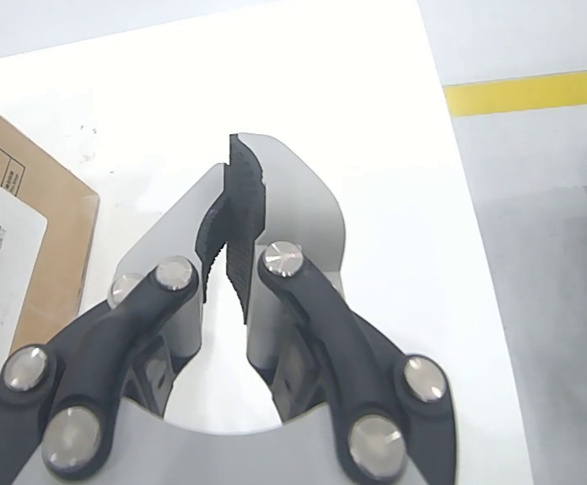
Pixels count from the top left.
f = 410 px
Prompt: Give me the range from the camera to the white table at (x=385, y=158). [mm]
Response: 349 mm

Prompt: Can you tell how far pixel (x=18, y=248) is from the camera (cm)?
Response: 26.7 cm

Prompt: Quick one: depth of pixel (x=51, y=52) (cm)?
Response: 47.5 cm

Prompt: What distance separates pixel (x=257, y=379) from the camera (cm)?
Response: 30.7 cm

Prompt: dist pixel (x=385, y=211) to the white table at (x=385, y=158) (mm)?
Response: 48 mm

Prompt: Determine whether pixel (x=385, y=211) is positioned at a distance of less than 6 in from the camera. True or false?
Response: False

